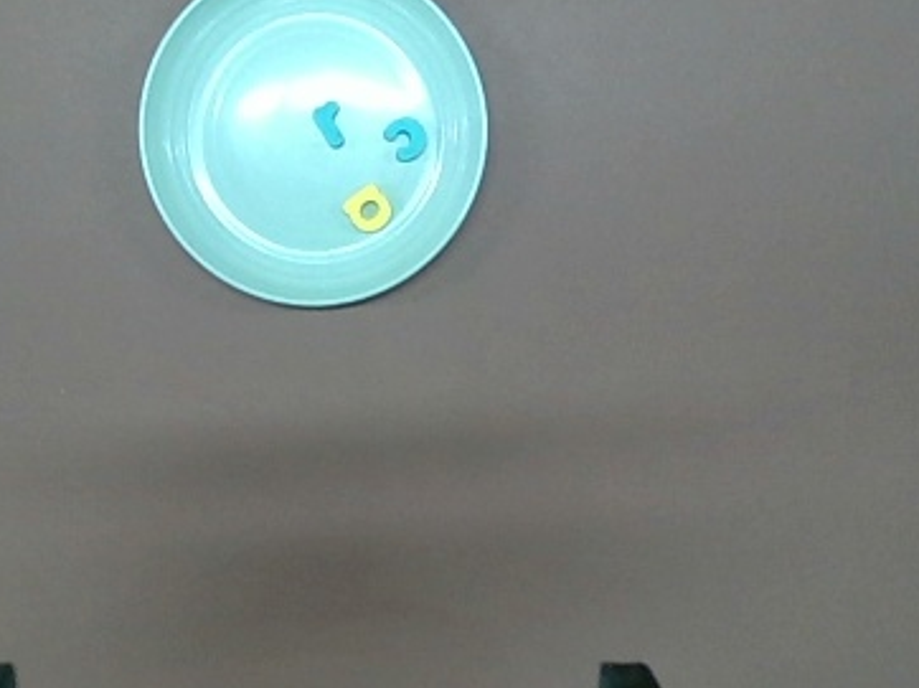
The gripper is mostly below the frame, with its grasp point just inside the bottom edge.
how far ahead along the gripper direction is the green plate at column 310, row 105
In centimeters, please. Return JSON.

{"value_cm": 42.3}

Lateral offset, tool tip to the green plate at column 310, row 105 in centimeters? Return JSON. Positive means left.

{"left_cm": 2.7}

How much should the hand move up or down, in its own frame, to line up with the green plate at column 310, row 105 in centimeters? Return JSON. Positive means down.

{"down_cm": -14.7}

